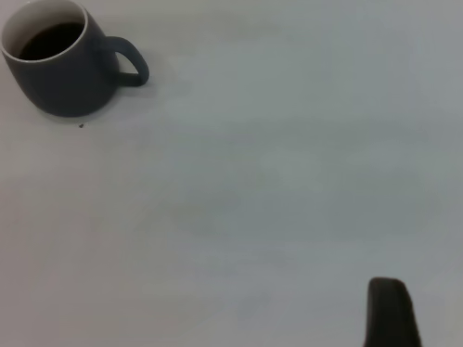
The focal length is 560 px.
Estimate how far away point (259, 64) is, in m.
0.596
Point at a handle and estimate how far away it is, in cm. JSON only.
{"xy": [121, 45], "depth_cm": 54.2}
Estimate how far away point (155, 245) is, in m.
0.496
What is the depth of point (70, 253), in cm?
49.4
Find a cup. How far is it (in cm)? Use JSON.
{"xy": [70, 83], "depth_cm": 52.4}
